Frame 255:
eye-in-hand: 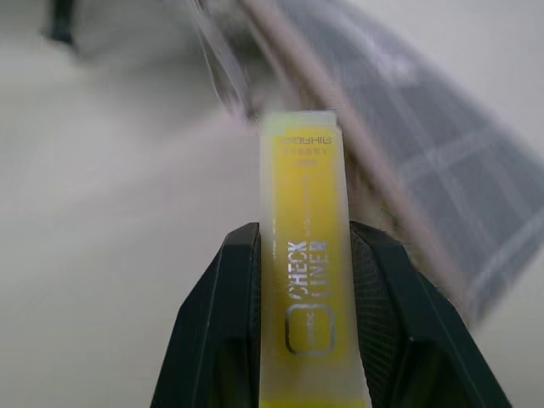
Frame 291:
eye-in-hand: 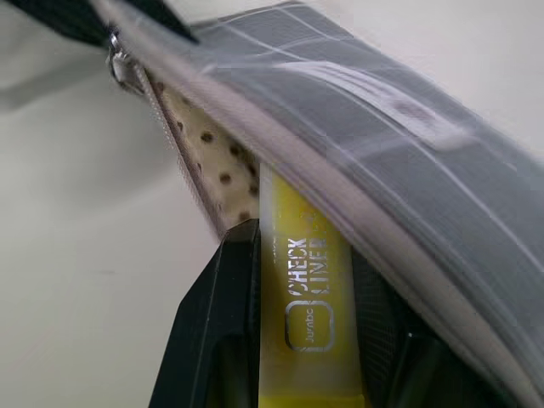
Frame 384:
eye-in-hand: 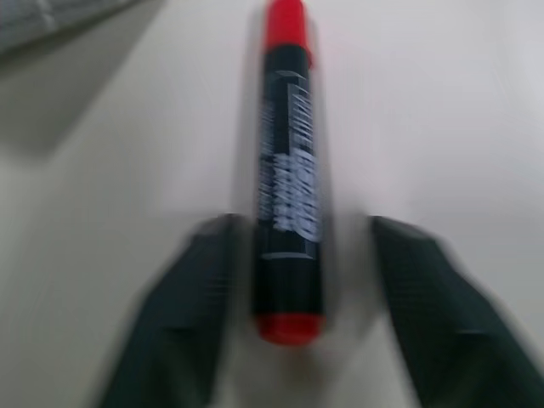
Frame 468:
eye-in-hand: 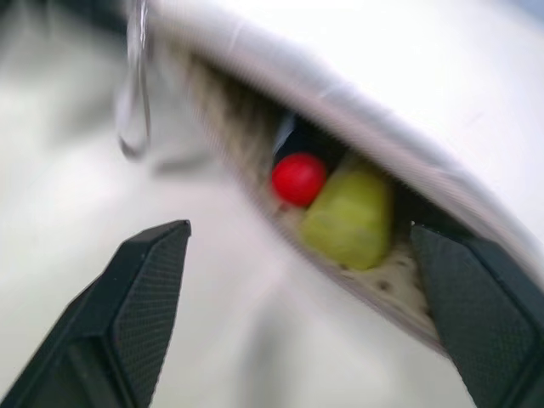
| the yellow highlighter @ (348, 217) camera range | 10.6 cm |
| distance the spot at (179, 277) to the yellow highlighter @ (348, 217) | 5.4 cm |
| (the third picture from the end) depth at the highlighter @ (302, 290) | 7.7 cm |
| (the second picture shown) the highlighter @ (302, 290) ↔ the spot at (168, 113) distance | 7.0 cm |
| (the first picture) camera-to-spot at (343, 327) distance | 7.7 cm |
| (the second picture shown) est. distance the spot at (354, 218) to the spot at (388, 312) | 2.1 cm |
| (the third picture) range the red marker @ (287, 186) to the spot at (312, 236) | 1.5 cm |
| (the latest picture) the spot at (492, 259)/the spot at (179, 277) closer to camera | the spot at (492, 259) |
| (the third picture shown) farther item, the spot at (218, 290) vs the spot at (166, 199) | the spot at (166, 199) |
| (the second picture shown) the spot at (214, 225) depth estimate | 10.9 cm |
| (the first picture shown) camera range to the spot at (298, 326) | 7.7 cm |
